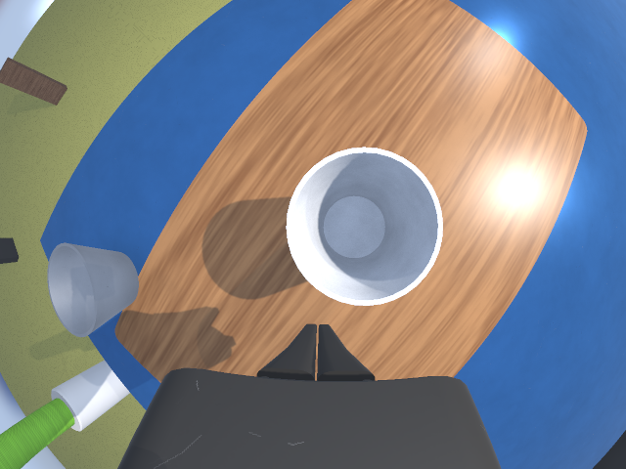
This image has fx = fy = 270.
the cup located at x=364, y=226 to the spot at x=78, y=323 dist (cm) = 30.0
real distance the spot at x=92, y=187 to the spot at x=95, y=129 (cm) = 152.2
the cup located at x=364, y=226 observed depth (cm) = 22.7
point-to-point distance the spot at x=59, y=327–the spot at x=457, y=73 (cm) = 239.3
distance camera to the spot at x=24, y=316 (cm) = 131.6
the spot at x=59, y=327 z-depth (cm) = 126.0
